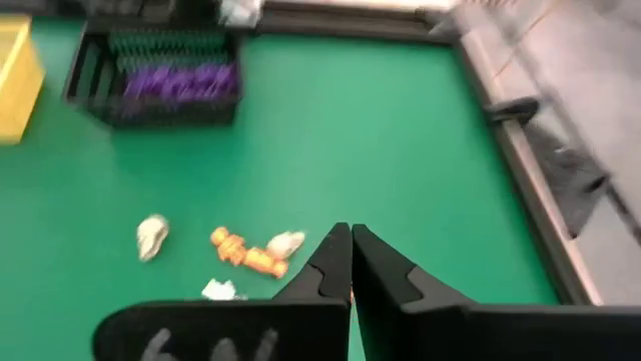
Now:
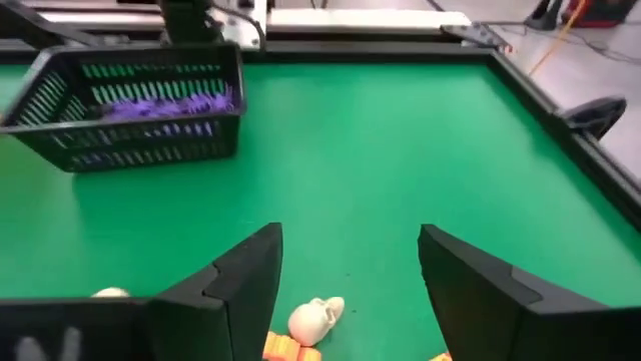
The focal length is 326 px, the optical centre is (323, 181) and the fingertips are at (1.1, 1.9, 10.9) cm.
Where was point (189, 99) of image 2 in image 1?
[197, 70]
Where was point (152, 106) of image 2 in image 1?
[168, 74]
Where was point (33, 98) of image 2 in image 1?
[80, 68]
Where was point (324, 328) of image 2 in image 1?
[290, 250]
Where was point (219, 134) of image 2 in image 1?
[222, 110]
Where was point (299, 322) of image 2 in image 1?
[275, 246]
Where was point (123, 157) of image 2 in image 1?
[149, 122]
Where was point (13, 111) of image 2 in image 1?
[70, 82]
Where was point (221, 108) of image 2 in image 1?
[223, 82]
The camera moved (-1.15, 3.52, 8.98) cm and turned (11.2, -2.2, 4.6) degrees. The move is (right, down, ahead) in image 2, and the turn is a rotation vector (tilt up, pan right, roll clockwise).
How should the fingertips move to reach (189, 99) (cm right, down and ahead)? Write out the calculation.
Same point in image 1: (197, 70)
Lens distortion: small
Corrected for the turn = (197, 70) rotated by (-11.2, 2.2, -4.6) degrees = (211, 148)
Shift in y = 148 - 99 = 49 px
Pixels from centre = 148 - 181 = -33 px
Depth = (focal length * move down - pixels from centre * move ahead) / shift = (326 * 3.52 - (-33) * 8.98) / 49 = (1147.52 - (-296.34)) / 49 = 1443.86 / 49 = 29.5 cm
Right of the camera = (x - centre x) * depth / focal length = (189 - 323) * 29.5 / 326 = -12.1 cm
Down from the camera = (y - centre y) * depth / focal length = (99 - 181) * 29.5 / 326 = -7.4 cm
From the fingertips = (right, down, depth) - fingertips = (-12.1, -7.4, 29.5) - (1.1, 1.9, 10.9) = (-13.2, -9.3, 18.6) cm
Would closing now pinch that exact spot? no
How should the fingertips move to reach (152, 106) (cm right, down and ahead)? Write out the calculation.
Same point in image 1: (168, 74)
Lens distortion: small
Corrected for the turn = (168, 74) rotated by (-11.2, 2.2, -4.6) degrees = (184, 154)
Shift in y = 154 - 106 = 48 px
Pixels from centre = 154 - 181 = -27 px
Depth = (focal length * move down - pixels from centre * move ahead) / shift = (326 * 3.52 - (-27) * 8.98) / 48 = (1147.52 - (-242.46)) / 48 = 1389.98 / 48 = 29.0 cm
Right of the camera ~ -15.4 cm
Down from the camera ~ -6.7 cm
From the fingertips = (right, down, depth) - fingertips = (-15.4, -6.7, 29.0) - (1.1, 1.9, 10.9) = (-16.5, -8.6, 18.1) cm
Would closing now pinch that exact spot? no
